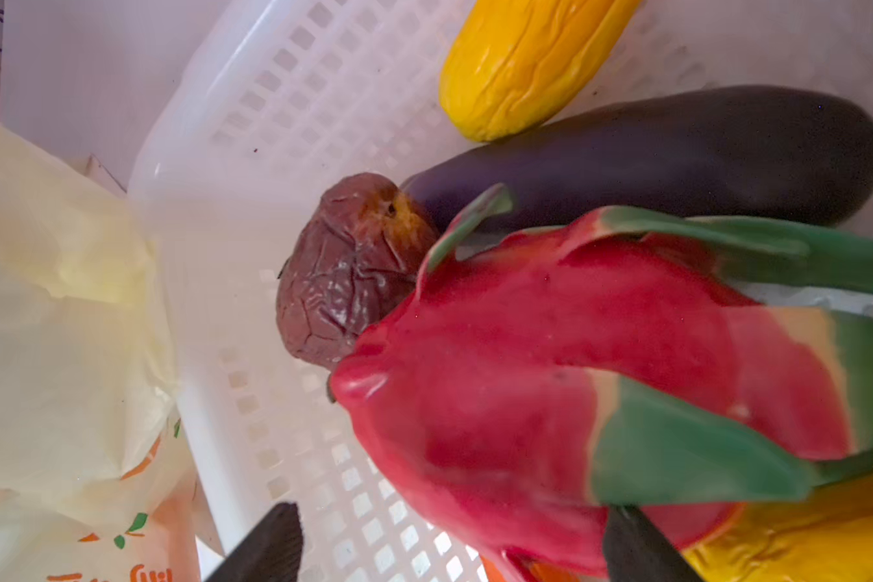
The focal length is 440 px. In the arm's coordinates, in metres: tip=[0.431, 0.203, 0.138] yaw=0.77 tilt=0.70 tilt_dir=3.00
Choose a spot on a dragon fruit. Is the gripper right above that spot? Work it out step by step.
Dragon fruit: pixel (528, 373)
Where the gripper would land: (451, 521)
Error right in the image ~ 0.017 m
Error up in the image ~ 0.031 m
Image right, in the arm's axes = (cos(yaw), sin(yaw)) = (cos(0.77), sin(0.77)) = (0.718, 0.696)
Image up, in the arm's axes = (-sin(yaw), cos(yaw)) = (-0.696, 0.718)
Move = error right * image right + error up * image up = 0.017 * (0.718, 0.696) + 0.031 * (-0.696, 0.718) = (-0.009, 0.034) m
New position = tip + move = (0.431, 0.203) + (-0.009, 0.034) = (0.422, 0.237) m
Distance to move = sqrt((-0.009)**2 + 0.034**2) = 0.035 m
Lined up (within 0.02 m)? 0.035 >= 0.02, so no
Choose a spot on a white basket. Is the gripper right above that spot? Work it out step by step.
White basket: pixel (272, 89)
Where the gripper would land: (451, 521)
Error right in the image ~ -0.101 m
Error up in the image ~ 0.130 m
Image right, in the arm's axes = (cos(yaw), sin(yaw)) = (cos(0.77), sin(0.77)) = (0.718, 0.696)
Image up, in the arm's axes = (-sin(yaw), cos(yaw)) = (-0.696, 0.718)
Move = error right * image right + error up * image up = -0.101 * (0.718, 0.696) + 0.130 * (-0.696, 0.718) = (-0.163, 0.023) m
New position = tip + move = (0.431, 0.203) + (-0.163, 0.023) = (0.268, 0.226) m
Distance to move = sqrt((-0.163)**2 + 0.023**2) = 0.165 m
Lined up (within 0.02 m)? 0.165 >= 0.02, so no
